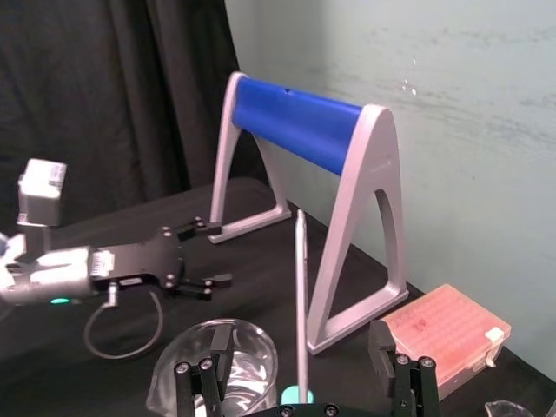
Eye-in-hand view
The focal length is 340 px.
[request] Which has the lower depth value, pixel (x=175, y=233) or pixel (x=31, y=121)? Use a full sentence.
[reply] Out of pixel (x=175, y=233) and pixel (x=31, y=121), closest to the camera is pixel (x=175, y=233).
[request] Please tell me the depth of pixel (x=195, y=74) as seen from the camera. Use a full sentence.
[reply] The distance between the lens and pixel (x=195, y=74) is 884 mm.
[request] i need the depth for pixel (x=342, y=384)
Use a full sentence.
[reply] Along the camera's viewing axis, pixel (x=342, y=384) is 371 mm out.
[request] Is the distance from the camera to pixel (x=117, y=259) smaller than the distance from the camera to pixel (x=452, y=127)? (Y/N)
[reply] Y
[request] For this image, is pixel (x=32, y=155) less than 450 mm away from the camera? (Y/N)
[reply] N
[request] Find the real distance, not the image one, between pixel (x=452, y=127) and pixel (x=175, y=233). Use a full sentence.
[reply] The distance from pixel (x=452, y=127) to pixel (x=175, y=233) is 541 mm.
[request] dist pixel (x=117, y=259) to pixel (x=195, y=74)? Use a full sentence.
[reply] Measured point to point, pixel (x=117, y=259) and pixel (x=195, y=74) are 655 mm apart.
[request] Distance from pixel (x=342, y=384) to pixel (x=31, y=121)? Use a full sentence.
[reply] A straight line from pixel (x=31, y=121) to pixel (x=342, y=384) would be 1170 mm long.
